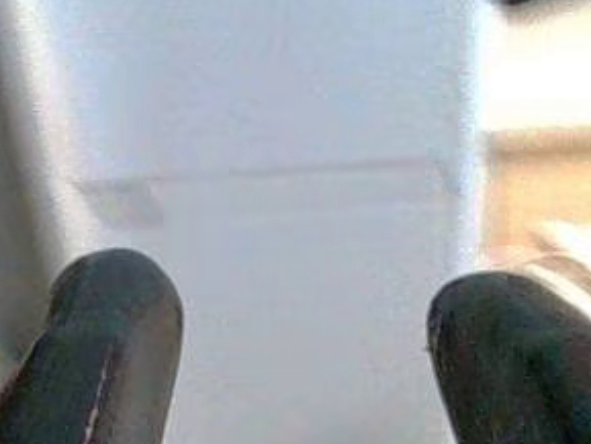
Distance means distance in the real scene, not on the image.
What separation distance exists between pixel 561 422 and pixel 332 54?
194 mm

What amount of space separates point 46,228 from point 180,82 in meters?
0.064

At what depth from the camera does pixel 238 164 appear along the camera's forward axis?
267 mm

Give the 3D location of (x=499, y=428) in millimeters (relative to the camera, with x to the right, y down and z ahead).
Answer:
(20, 20, 82)

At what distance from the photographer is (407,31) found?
251mm

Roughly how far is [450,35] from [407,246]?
2.91 inches

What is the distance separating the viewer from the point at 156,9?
23.9cm

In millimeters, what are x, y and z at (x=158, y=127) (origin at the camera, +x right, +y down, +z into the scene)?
(-43, -29, 258)

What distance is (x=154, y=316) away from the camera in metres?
0.089

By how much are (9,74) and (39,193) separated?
0.040 meters

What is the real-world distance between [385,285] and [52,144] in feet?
0.407

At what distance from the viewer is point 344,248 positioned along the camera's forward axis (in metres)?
0.287

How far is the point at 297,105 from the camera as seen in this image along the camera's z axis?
259 millimetres

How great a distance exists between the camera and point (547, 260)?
0.408m

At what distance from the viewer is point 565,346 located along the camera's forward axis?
77mm

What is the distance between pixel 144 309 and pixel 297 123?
0.599ft

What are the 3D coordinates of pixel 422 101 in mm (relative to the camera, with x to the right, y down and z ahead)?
(39, -38, 263)

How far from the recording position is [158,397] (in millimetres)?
86
